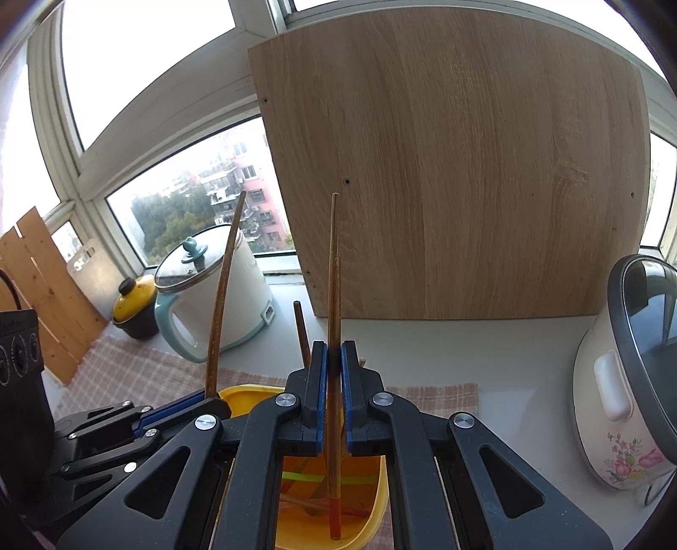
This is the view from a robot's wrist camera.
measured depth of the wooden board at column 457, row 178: 24.6 centimeters
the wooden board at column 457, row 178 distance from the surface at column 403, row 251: 11.3 centimeters
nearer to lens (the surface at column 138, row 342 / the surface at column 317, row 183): the surface at column 317, row 183
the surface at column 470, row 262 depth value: 29.5 centimeters
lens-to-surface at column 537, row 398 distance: 22.2 centimeters
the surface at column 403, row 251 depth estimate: 31.5 centimeters
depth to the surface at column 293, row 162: 28.9 centimeters
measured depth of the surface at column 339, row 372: 12.0 centimeters
